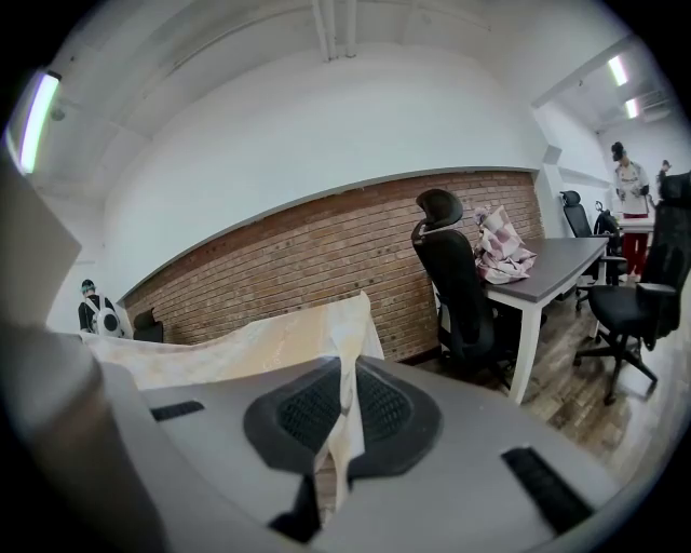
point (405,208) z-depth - 1.107 meters
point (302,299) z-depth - 1.182 meters
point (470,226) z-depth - 1.120 meters
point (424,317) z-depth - 1.201 meters
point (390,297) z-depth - 1.179 meters
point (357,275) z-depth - 1.161 meters
